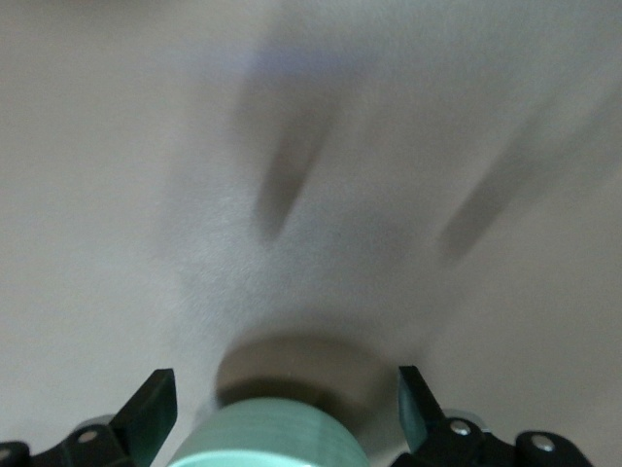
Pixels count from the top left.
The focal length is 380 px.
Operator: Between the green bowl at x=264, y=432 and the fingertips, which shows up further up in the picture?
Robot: The fingertips.
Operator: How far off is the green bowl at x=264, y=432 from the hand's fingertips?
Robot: About 2.4 inches.
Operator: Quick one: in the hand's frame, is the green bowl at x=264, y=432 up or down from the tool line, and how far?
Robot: Down: 2.0 inches.
